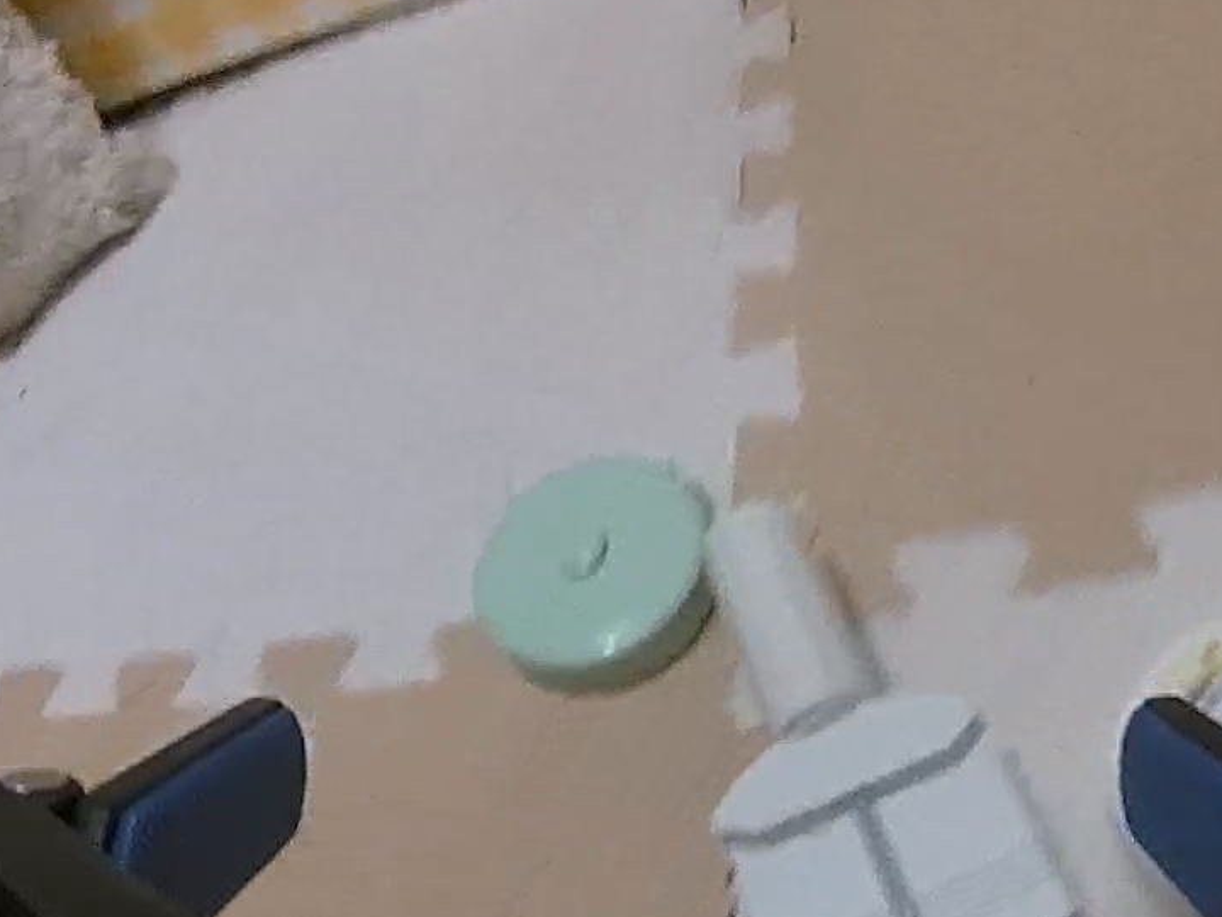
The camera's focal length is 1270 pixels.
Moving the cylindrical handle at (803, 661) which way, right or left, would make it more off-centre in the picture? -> right
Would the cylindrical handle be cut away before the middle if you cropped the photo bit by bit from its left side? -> no
